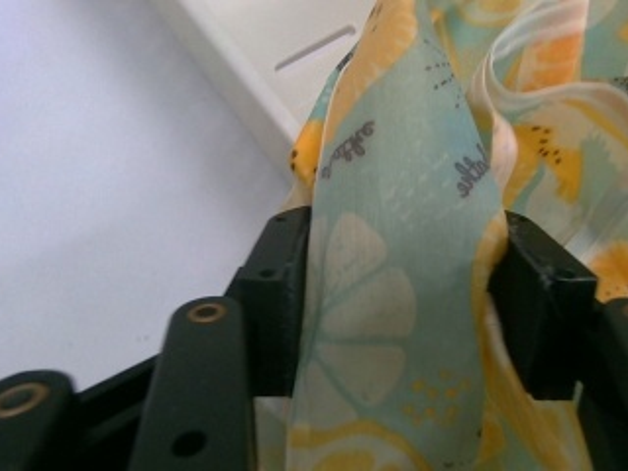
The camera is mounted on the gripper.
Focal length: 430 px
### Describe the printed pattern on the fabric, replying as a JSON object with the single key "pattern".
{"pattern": "flowers, dots and cursive writing"}

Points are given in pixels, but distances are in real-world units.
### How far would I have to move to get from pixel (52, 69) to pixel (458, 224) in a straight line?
132 millimeters

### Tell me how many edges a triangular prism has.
A triangular prism has nine edges.

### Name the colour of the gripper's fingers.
The gripper's fingers are black.

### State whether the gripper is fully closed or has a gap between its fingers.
Open, with fabric between its fingers.

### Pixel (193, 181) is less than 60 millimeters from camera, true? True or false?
false

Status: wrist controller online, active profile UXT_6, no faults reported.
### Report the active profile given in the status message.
The active profile is UXT_6.

